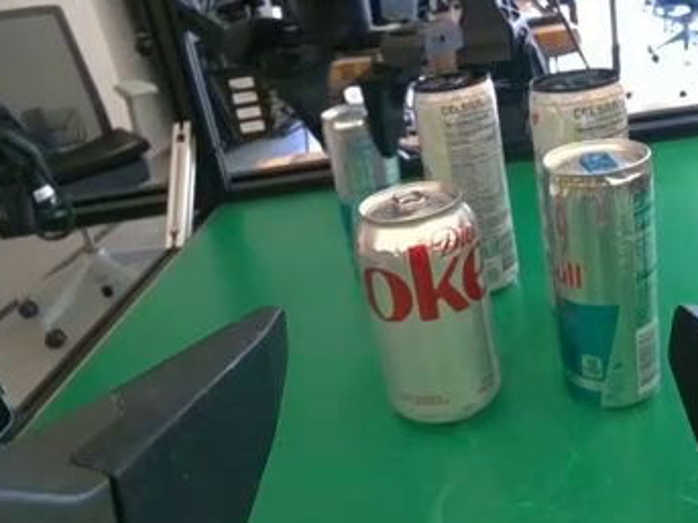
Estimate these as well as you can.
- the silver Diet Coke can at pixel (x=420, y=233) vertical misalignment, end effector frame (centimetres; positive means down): 6.1
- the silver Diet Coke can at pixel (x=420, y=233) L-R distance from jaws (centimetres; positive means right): -1.7
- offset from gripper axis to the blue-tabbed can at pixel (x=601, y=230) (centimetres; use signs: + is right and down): (7.1, 5.8)
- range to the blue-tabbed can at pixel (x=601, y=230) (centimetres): 32.2
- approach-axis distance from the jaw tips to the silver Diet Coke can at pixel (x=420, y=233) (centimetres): 21.2
